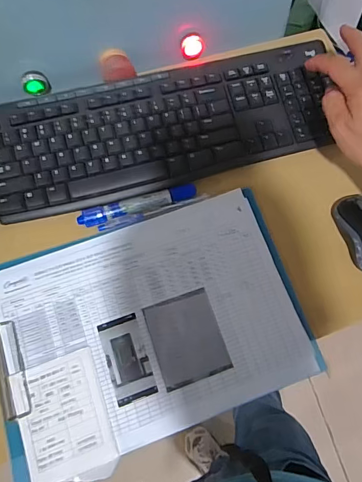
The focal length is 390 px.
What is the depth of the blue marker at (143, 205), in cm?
44.9
